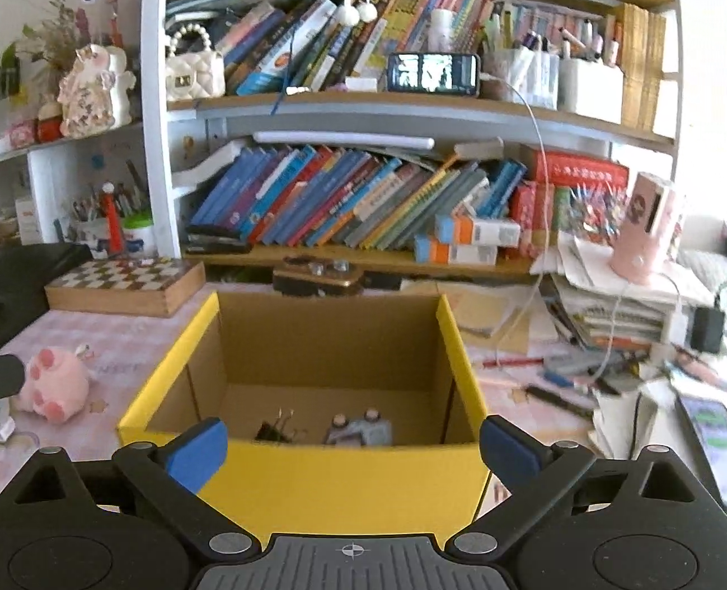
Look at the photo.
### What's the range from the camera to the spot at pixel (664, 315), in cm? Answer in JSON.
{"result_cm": 49.4}

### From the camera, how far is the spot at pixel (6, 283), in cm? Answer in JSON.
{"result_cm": 63.4}

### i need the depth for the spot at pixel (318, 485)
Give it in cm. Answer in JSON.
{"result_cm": 23.6}

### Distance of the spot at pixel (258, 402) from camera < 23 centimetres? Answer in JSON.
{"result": false}

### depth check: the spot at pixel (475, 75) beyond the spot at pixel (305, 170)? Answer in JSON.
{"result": false}

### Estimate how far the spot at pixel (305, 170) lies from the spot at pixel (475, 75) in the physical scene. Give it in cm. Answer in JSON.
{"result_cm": 34.5}

